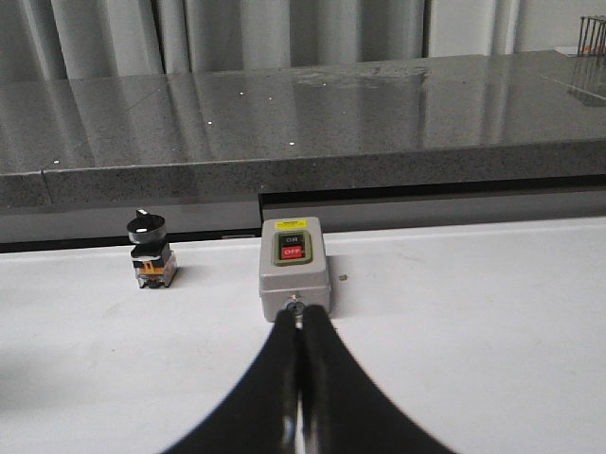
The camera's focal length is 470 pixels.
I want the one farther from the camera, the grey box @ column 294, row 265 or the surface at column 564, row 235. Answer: It would be the surface at column 564, row 235.
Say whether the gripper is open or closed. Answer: The gripper looks closed, with its dark fingers meeting in a point at the bottom of the picture.
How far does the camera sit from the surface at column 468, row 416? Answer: I'd say 11.9 in.
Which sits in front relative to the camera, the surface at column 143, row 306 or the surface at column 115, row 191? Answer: The surface at column 143, row 306, I think.
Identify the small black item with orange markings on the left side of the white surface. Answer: It is a small, dark, rounded item with an orange and black lower part, but exactly what it is isn't clear.
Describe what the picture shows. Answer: A dark gripper points toward a grey box with a red and yellow marking on a white surface, with a small black and orange item to its left and a dark, speckled stone-like countertop behind them.
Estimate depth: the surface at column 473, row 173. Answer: Roughly 19.2 in.
